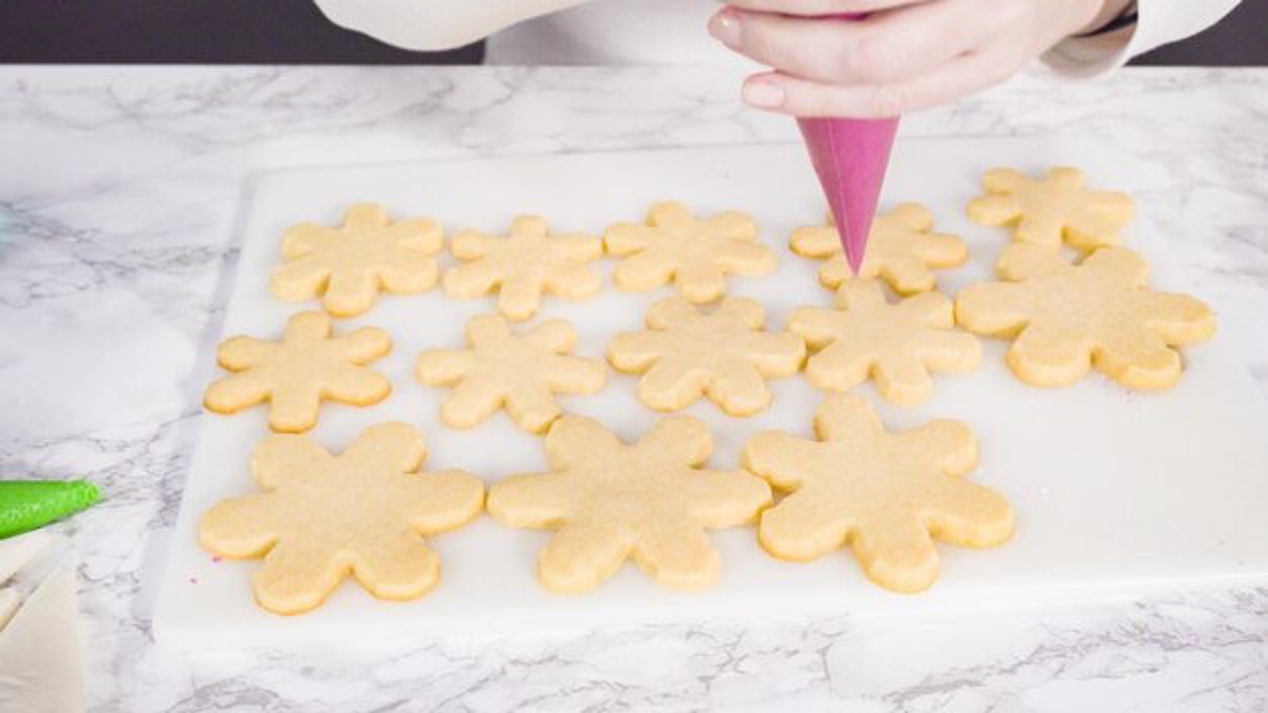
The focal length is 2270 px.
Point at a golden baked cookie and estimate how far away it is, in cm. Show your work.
Position in the image: (341, 517)
Opposite edges: (201, 541), (483, 493)
Size in pixels = √((483 − 201)² + (541 − 493)²) = 286 px
Actual size ≈ 9.3 cm
Depth = focal length × actual size / size in pixels = 2270 × 9.3 / 286 = 73.8 cm
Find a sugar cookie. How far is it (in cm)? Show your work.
Position in the image: (628, 505)
Opposite edges: (489, 509), (768, 501)
Size in pixels = √((768 − 489)² + (509 − 501)²) = 279 px
Actual size ≈ 9.1 cm
Depth = focal length × actual size / size in pixels = 2270 × 9.1 / 279 = 74.0 cm
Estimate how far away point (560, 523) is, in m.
0.737
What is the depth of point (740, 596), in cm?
71.6
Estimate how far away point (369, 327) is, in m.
0.822
